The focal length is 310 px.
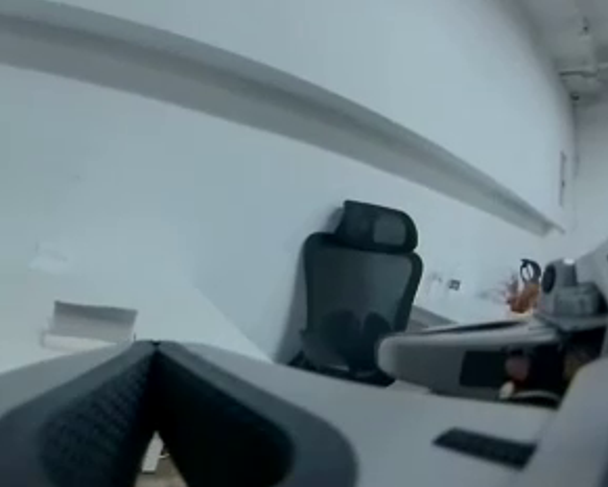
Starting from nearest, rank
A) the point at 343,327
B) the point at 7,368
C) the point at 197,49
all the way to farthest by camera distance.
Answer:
the point at 7,368 → the point at 197,49 → the point at 343,327

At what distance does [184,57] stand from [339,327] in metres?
1.090

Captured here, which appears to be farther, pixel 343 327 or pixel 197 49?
pixel 343 327

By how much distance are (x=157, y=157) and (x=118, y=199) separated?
0.578 feet

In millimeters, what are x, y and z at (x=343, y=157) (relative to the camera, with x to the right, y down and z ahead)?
(169, -335, 1303)

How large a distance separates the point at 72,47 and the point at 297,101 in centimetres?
79.5

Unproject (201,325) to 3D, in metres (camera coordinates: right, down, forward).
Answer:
(-0.231, 0.201, 0.733)

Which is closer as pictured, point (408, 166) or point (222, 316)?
point (222, 316)

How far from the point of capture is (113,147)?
0.744 m

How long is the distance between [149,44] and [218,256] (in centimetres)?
71.0

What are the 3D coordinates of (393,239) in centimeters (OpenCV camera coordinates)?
(35.4, -1.2, 133.9)

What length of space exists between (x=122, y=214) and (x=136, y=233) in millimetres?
75

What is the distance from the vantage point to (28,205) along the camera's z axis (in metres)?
0.623

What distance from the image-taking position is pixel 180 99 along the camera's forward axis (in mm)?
840

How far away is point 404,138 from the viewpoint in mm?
1432

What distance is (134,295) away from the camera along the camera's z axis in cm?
74.0

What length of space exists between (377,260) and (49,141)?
1.233m

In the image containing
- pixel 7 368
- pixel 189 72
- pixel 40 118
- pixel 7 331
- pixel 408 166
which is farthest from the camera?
pixel 408 166

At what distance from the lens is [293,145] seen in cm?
113.6

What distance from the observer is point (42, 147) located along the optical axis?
2.015 ft

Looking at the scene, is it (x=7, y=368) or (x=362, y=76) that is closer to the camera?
(x=7, y=368)

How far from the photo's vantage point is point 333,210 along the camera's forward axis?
1316 mm

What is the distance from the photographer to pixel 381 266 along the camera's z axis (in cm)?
134.0
